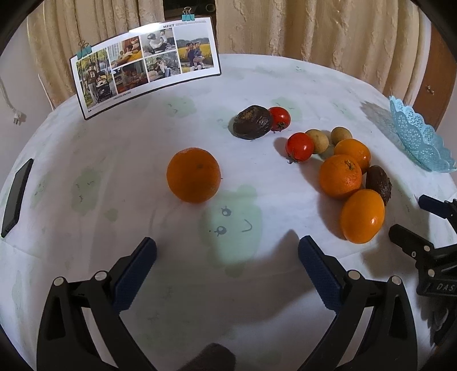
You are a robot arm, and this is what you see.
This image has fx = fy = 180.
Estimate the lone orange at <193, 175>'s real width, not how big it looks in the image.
38 millimetres
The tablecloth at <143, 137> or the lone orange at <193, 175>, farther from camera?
the tablecloth
